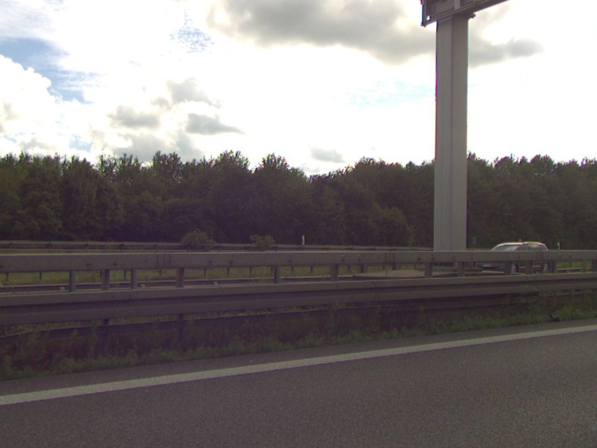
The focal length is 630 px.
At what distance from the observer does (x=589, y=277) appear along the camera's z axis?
13493 millimetres

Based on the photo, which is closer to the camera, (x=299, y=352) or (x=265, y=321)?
(x=299, y=352)

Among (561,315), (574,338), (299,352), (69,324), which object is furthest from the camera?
(561,315)

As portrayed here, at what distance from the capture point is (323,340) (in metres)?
8.75

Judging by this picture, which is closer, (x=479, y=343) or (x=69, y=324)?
(x=69, y=324)

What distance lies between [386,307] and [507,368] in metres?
3.51

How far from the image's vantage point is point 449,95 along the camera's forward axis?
489 inches

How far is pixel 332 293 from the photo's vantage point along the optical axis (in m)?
9.17

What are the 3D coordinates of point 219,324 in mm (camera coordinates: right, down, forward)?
(-1122, 1354, 8680)

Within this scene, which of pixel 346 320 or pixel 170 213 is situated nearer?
pixel 346 320

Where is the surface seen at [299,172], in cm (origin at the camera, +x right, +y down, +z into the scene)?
(-12, -507, 6570)

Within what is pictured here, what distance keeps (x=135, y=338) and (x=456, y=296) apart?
20.2 feet

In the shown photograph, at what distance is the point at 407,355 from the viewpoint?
25.1ft

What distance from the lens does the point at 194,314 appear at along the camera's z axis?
7.99m

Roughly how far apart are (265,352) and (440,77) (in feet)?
23.4

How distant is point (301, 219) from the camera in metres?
65.1

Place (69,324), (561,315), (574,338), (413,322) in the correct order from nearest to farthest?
(69,324) < (574,338) < (413,322) < (561,315)

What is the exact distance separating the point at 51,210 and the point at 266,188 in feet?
78.1

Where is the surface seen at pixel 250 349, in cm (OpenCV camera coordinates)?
(-62, 150, 785)

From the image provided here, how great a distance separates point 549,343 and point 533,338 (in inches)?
16.5

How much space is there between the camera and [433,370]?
22.8 feet

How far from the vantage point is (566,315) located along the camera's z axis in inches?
467

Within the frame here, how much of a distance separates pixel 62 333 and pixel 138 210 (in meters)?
51.4
